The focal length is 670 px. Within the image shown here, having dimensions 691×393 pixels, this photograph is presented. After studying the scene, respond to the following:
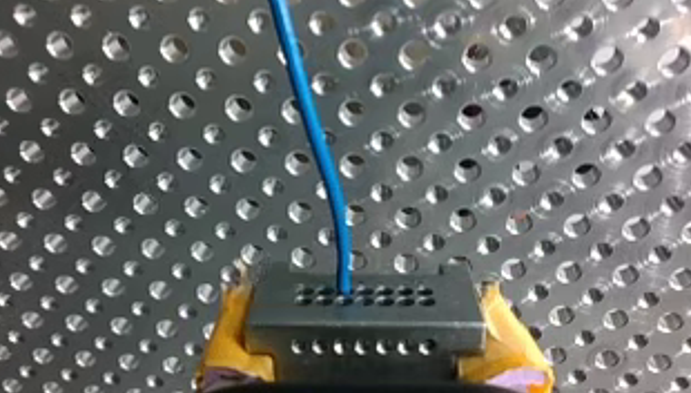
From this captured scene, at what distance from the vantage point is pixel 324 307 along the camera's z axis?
4.70 inches

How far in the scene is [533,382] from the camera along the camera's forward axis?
11.3 cm

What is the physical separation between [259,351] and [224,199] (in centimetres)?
14.2

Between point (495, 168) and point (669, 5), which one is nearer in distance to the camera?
point (669, 5)

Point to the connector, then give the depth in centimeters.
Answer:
(364, 307), 11.9 centimeters

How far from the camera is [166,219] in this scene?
261 millimetres

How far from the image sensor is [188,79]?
0.233 m

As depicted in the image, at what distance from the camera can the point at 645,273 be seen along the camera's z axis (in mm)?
246

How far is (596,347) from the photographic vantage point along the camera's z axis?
26.4cm

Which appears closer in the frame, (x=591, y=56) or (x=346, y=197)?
(x=591, y=56)

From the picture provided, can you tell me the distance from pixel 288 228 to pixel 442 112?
0.242 feet

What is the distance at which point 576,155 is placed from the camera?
229 millimetres

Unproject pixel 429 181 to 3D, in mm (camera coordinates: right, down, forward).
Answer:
(30, -5, 240)

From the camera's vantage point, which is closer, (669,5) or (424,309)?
(424,309)

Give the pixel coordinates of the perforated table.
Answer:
(47,152)

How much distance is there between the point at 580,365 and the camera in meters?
0.269

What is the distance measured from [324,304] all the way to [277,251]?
142 millimetres

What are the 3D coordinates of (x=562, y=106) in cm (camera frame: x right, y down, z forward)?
(7.2, -3.0, 22.1)
